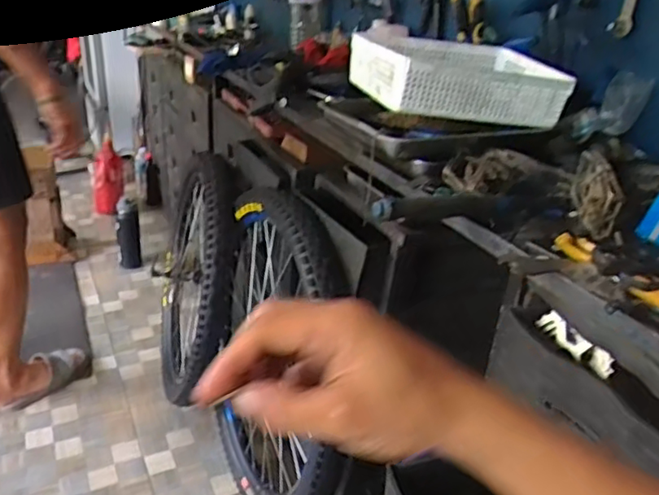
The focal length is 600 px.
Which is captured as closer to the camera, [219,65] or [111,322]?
[219,65]

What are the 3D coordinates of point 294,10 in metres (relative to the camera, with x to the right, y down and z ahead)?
(-0.114, -0.760, 1.925)

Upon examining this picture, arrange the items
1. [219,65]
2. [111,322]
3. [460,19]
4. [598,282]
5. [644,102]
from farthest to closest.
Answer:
[111,322] > [219,65] > [460,19] > [644,102] > [598,282]

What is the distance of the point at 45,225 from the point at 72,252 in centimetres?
17.6

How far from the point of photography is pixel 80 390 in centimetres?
173.6

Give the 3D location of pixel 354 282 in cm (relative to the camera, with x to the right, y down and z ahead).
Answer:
(4.5, 6.3, 109.6)

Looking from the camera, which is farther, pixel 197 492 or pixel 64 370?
pixel 64 370

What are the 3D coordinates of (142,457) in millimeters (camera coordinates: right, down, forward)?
(-469, 526, 1503)

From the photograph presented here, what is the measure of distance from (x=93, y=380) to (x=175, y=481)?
496 mm

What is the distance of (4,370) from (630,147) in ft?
5.224

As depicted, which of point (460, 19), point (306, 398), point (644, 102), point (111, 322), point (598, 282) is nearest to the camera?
point (306, 398)

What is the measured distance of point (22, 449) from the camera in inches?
59.29

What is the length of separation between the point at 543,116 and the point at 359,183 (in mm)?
358

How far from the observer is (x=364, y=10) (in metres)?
1.705

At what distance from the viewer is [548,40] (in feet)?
3.749

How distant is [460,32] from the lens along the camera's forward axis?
134.2 cm

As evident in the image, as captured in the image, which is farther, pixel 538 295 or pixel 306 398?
pixel 538 295

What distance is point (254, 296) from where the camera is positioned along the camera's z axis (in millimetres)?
1405

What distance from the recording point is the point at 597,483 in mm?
304

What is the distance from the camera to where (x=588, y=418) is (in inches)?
25.59

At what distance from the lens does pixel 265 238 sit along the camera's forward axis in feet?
4.418

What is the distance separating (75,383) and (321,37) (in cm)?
129.7

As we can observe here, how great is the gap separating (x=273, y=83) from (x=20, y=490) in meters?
1.117
